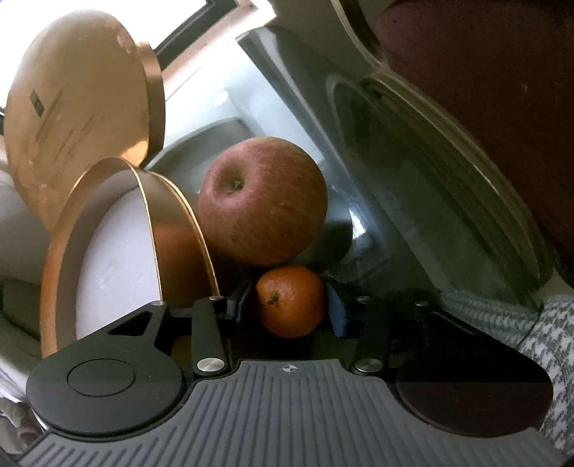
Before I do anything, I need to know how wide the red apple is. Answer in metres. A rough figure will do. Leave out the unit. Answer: 0.07
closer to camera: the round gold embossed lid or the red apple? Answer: red apple
